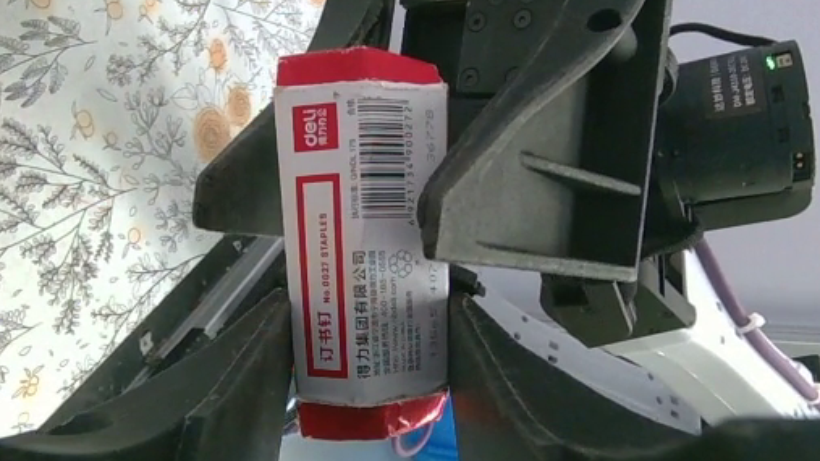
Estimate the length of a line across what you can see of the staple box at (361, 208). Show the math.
Actual size ≈ 8.2 cm
Opposite edges: (360, 47), (363, 439)
Size in pixels = √((363 − 360)² + (439 − 47)²) = 392 px
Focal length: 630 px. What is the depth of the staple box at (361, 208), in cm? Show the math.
Distance = focal length × actual size / size in pixels = 630 × 8.2 / 392 = 13.2 cm
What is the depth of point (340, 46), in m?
0.190
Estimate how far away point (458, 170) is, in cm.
11.9
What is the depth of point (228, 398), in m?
0.087
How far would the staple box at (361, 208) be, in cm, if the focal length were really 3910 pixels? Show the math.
Distance = focal length × actual size / size in pixels = 3910 × 8.2 / 392 = 81.8 cm
